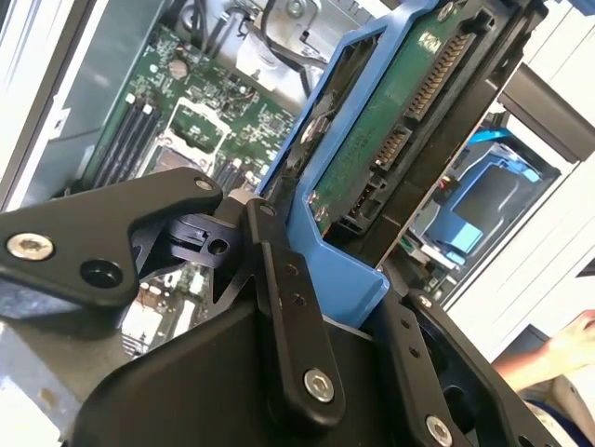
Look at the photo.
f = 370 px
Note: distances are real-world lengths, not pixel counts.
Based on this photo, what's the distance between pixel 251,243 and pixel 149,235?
about 1.0 in
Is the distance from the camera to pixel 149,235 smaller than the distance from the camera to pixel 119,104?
yes
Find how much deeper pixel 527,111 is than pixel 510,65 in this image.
about 8.1 in
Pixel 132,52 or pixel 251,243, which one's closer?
pixel 251,243
